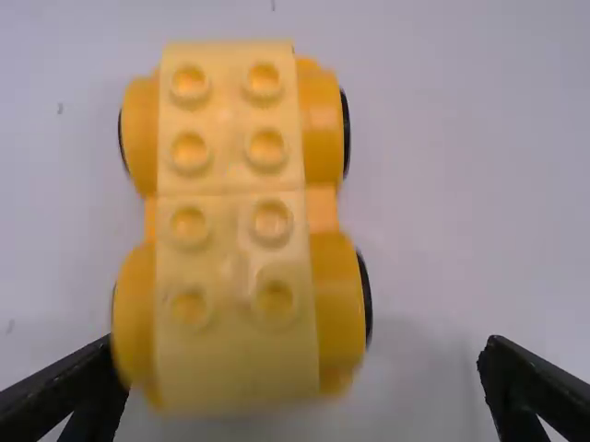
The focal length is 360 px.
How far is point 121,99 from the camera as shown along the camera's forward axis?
4.91 inches

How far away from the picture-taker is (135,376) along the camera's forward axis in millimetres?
78

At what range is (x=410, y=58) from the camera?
0.134 metres

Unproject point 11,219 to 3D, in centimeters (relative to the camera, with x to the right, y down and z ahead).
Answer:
(-9.2, -0.2, 11.3)

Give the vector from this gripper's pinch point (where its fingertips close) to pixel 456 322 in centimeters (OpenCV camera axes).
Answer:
(4.8, -0.4, 1.8)

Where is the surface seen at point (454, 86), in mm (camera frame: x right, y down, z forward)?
(56, -51, 133)

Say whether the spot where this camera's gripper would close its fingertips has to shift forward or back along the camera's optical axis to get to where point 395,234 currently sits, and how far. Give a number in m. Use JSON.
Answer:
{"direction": "forward", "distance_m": 0.023}

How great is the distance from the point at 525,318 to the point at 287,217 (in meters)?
0.089

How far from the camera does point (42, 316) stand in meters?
0.107

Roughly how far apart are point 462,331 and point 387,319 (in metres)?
0.024

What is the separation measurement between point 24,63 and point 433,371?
172 mm

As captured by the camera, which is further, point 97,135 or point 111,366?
point 97,135

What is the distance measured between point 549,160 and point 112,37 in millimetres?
165

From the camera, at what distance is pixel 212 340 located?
0.233 feet

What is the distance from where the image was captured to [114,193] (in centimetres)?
11.7

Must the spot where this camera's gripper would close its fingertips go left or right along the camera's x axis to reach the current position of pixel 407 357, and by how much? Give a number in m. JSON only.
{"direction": "right", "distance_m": 0.032}

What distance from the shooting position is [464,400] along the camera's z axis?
0.351ft

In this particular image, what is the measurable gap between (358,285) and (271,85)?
0.051 metres

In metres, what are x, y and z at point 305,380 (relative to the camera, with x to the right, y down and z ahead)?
(0.001, 0.032, 0.074)

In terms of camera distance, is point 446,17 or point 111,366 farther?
point 446,17

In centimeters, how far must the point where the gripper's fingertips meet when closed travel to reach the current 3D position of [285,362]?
2.3

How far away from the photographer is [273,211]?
0.252ft

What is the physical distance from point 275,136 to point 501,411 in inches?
3.30

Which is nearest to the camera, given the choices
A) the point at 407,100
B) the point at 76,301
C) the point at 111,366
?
the point at 111,366

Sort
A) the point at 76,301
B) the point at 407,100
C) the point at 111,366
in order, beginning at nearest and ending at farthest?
the point at 111,366 → the point at 76,301 → the point at 407,100

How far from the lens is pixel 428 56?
0.135 m
